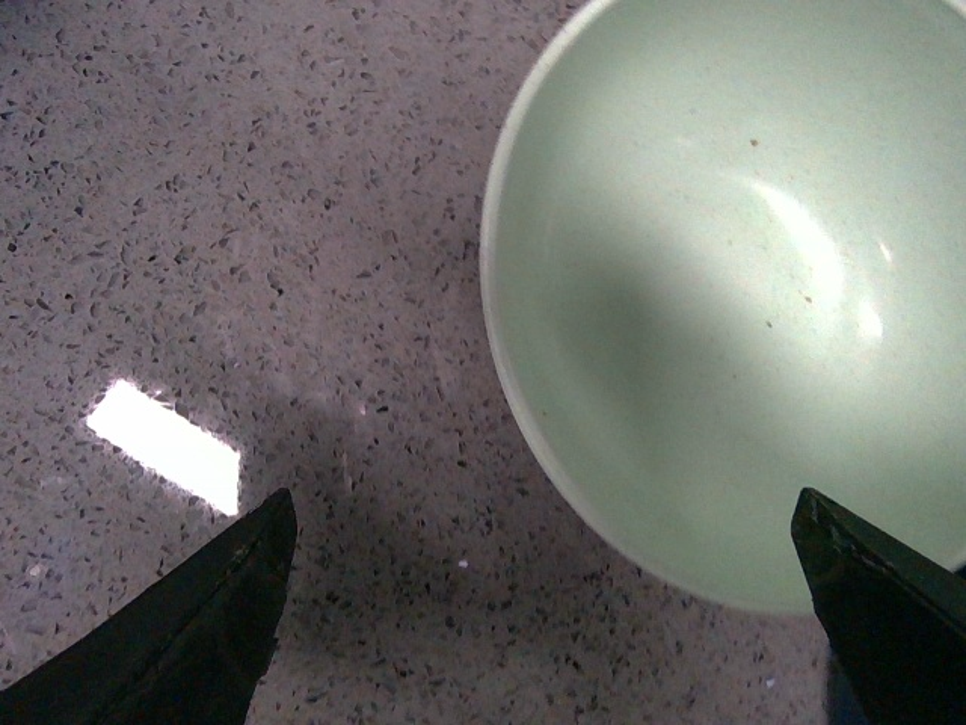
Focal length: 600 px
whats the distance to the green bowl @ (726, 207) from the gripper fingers Approx. 0.113 metres
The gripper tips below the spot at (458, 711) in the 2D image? No
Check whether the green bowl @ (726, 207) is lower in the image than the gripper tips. No
